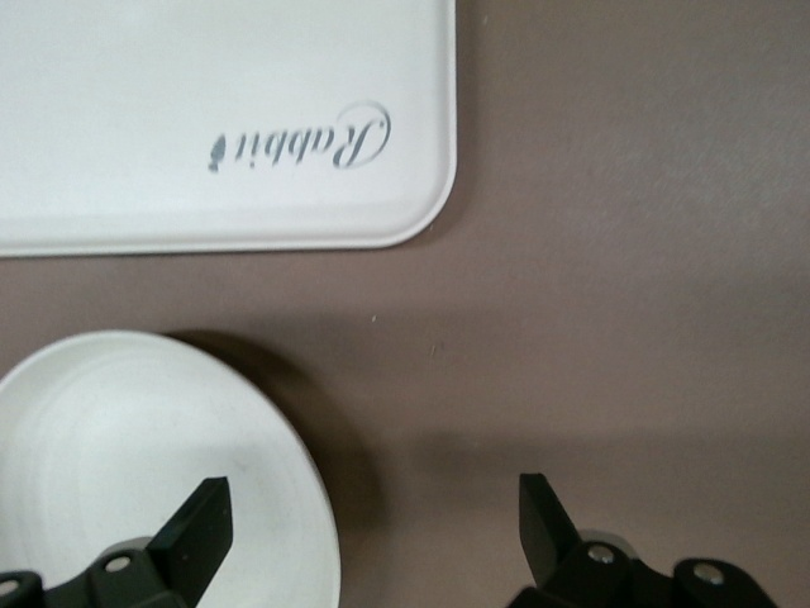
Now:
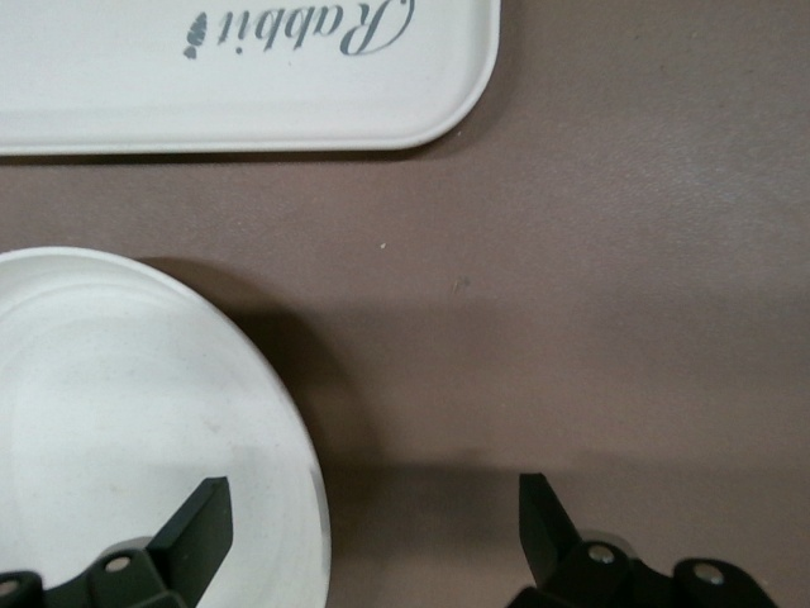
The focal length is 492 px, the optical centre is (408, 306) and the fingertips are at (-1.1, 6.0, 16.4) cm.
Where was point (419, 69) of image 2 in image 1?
[396, 178]
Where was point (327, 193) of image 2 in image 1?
[327, 276]
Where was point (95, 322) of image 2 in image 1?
[140, 382]
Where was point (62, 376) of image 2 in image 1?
[116, 425]
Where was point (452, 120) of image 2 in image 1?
[424, 223]
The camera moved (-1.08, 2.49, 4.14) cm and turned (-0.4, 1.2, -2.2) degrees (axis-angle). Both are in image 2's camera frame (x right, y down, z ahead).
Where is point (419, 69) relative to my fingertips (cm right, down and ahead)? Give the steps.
Match in image 1: (396, 178)
Lens distortion: small
With the camera's turn undone = (396, 178) rotated by (0.4, -1.2, 2.2) degrees = (391, 174)
Shift in y = 174 - 69 = 105 px
Pixels from centre = 174 - 306 = -132 px
Depth = (focal length · move down - pixels from centre · move ahead) / shift = (492 · 2.49 - (-132) · 4.14) / 105 = (1225.08 - (-546.48)) / 105 = 1771.56 / 105 = 16.9 cm
Right of the camera = (x - centre x) · depth / focal length = (419 - 408) · 16.9 / 492 = 0.4 cm
Down from the camera = (y - centre y) · depth / focal length = (69 - 306) · 16.9 / 492 = -8.1 cm
From the fingertips = (right, down, depth) - fingertips = (0.4, -8.1, 16.9) - (-1.1, 6.0, 16.4) = (1.5, -14.1, 0.5) cm
Between the fingers? no
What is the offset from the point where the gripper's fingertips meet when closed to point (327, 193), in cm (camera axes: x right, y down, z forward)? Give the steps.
Match in image 1: (327, 276)
Lens distortion: small
With the camera's turn undone = (327, 276) rotated by (0.4, -1.2, 2.2) degrees = (318, 269)
Shift in y = 269 - 193 = 76 px
Pixels from centre = 269 - 306 = -37 px
Depth = (focal length · move down - pixels from centre · move ahead) / shift = (492 · 2.49 - (-37) · 4.14) / 76 = (1225.08 - (-153.18)) / 76 = 1378.26 / 76 = 18.1 cm
Right of the camera = (x - centre x) · depth / focal length = (327 - 408) · 18.1 / 492 = -3.0 cm
Down from the camera = (y - centre y) · depth / focal length = (193 - 306) · 18.1 / 492 = -4.2 cm
From the fingertips = (right, down, depth) - fingertips = (-3.0, -4.2, 18.1) - (-1.1, 6.0, 16.4) = (-1.9, -10.2, 1.7) cm
Between the fingers? no
